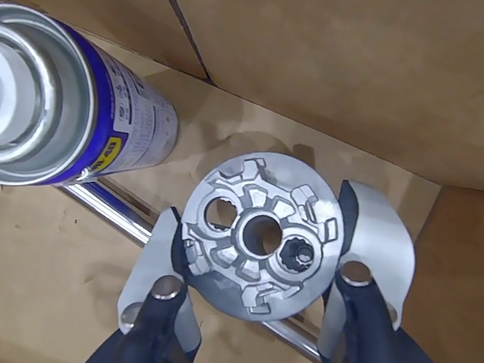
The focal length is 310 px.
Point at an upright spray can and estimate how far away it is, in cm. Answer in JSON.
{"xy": [58, 110], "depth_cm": 7.2}
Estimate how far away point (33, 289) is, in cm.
18.0
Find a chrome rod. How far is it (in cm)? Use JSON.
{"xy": [124, 212], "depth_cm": 16.5}
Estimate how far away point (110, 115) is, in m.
0.085
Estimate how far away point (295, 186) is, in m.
0.104
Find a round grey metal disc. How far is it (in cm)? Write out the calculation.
Pixel: (253, 273)
Edges: (252, 154), (275, 320)
Size in pixels = √((275 − 252)² + (320 − 154)²) = 168 px
True size ≈ 5.5 cm
Depth = focal length × true size ÷ size in pixels = 310 × 5.5 ÷ 168 = 10.1 cm
